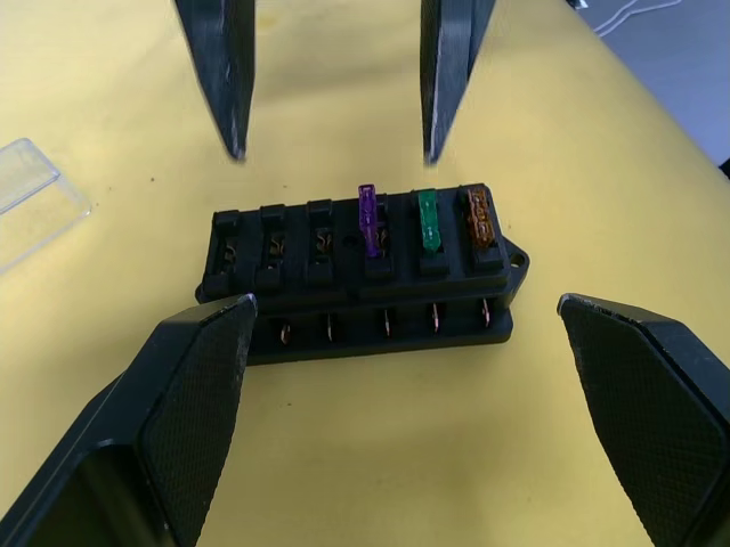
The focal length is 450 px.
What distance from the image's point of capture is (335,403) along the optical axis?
0.465 ft

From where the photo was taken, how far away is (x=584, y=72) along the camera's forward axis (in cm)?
20.9

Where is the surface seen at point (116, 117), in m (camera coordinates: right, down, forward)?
(-0.124, -0.079, 0.221)

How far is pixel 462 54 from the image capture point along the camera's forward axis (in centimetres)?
10.6

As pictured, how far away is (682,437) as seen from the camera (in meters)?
0.06

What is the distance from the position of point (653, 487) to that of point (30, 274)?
213 millimetres

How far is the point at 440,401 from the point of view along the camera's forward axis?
5.45 inches

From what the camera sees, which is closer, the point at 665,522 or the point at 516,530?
the point at 665,522

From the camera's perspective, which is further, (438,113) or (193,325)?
(438,113)

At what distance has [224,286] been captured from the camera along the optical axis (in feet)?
0.44

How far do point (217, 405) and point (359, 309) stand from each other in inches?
2.57

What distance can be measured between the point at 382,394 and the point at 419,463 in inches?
0.93

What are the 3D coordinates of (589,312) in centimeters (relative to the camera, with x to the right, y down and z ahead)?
(4.5, 0.8, 9.0)

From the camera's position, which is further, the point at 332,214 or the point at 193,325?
the point at 332,214

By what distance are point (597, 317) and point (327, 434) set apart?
0.09m

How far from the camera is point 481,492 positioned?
0.395 ft

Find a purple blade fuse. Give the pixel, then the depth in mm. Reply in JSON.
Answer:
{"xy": [367, 220], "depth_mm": 137}

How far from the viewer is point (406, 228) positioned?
0.14 metres
